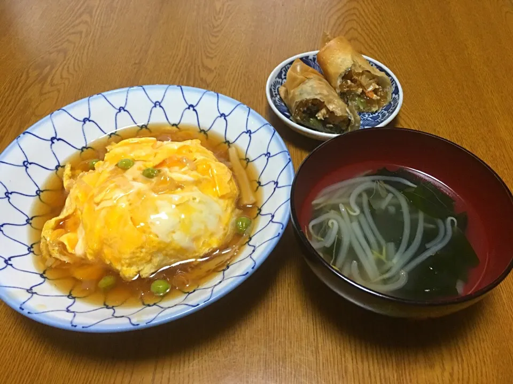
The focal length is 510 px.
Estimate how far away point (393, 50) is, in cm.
47.6
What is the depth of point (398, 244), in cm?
29.3
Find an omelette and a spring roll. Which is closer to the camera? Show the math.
Omelette: pixel (143, 209), depth ≈ 30.5 cm
Spring roll: pixel (316, 101), depth ≈ 38.6 cm
Compare the depths: 30.5 < 38.6
Closer: omelette
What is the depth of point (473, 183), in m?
0.30
